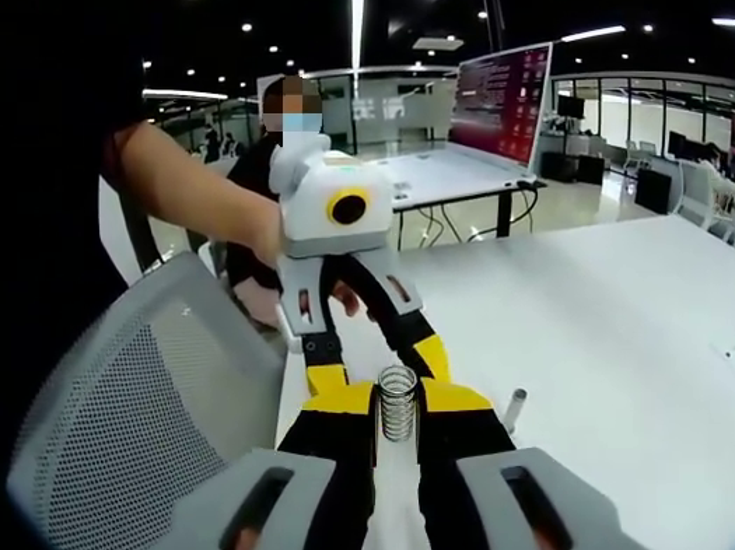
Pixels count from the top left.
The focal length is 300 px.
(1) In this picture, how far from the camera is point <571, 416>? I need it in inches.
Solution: From the lens, point <571, 416> is about 8.4 inches away.
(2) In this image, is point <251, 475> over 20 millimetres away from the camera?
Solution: Yes
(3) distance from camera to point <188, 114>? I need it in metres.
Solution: Point <188, 114> lies at roughly 4.431 metres from the camera.
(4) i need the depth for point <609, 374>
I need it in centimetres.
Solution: The camera is separated from point <609, 374> by 23.9 centimetres.
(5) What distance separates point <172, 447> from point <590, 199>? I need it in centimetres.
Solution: The segment joining point <172, 447> and point <590, 199> has a length of 465.9 centimetres.
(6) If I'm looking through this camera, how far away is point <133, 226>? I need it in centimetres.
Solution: Along the camera's viewing axis, point <133, 226> is 169.4 centimetres out.
